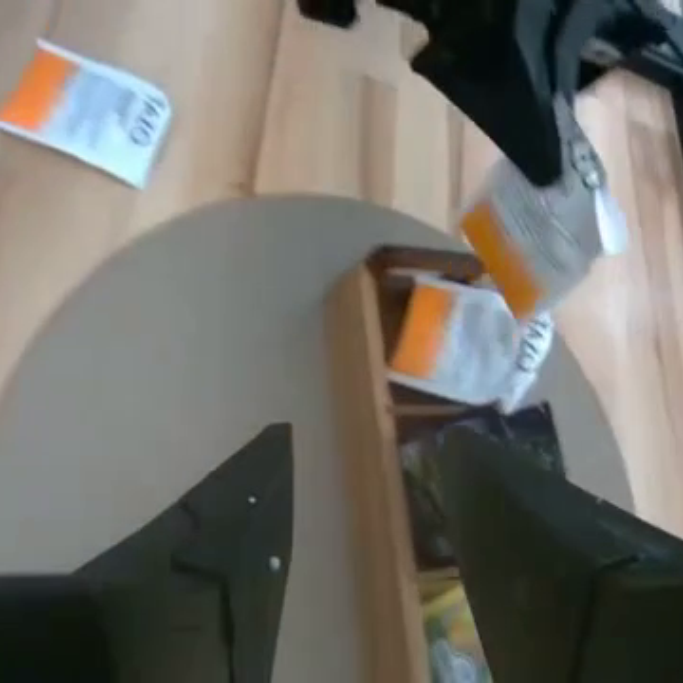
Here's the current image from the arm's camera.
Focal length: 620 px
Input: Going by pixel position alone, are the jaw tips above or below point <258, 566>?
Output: above
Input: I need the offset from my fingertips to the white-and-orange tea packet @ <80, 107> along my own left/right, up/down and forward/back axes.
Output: left by 5.7 in, up by 2.3 in, forward by 10.6 in
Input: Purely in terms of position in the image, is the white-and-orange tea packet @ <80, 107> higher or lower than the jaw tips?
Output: higher
